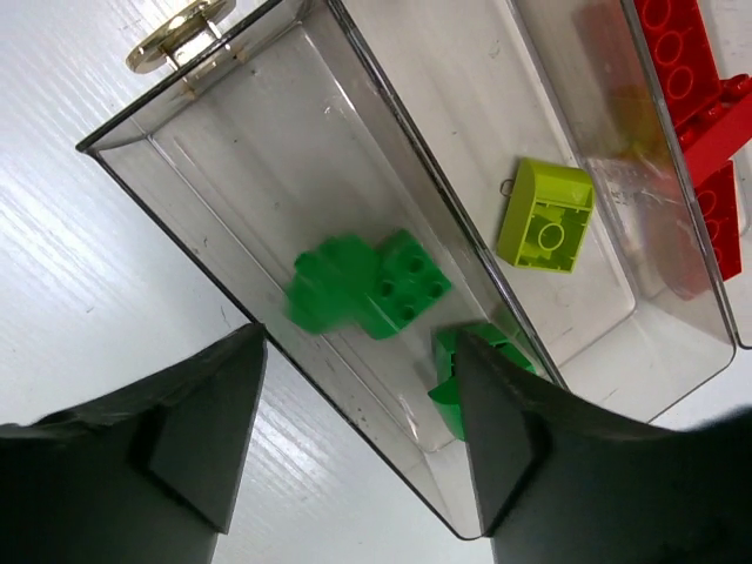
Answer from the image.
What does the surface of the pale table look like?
It is whitish with fine, streaky lines running across it.
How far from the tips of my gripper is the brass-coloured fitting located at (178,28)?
106 millimetres
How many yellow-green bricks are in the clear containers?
Just one
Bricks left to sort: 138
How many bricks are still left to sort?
There are 138 bricks left to sort.
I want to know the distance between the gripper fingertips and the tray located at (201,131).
106 millimetres
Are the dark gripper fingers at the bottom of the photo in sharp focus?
No, they look soft and blurry.
